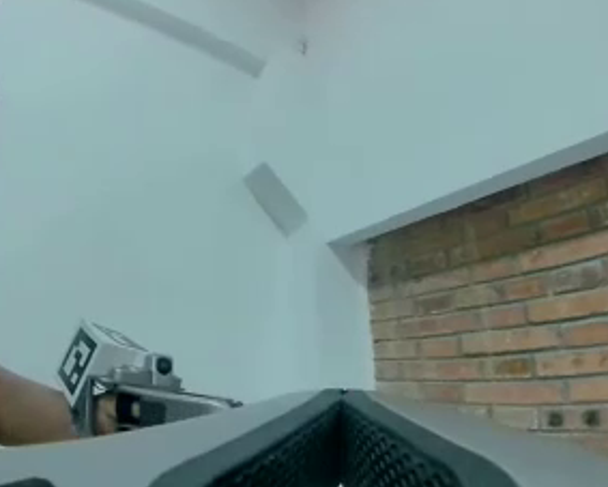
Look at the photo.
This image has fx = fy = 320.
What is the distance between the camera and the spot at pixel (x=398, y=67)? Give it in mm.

863

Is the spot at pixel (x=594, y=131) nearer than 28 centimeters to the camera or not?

no

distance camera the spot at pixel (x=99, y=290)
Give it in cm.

73.7

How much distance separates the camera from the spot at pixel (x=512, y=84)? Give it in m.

0.567

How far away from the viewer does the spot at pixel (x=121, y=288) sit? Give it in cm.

76.7

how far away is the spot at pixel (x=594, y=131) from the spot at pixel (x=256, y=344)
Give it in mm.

941

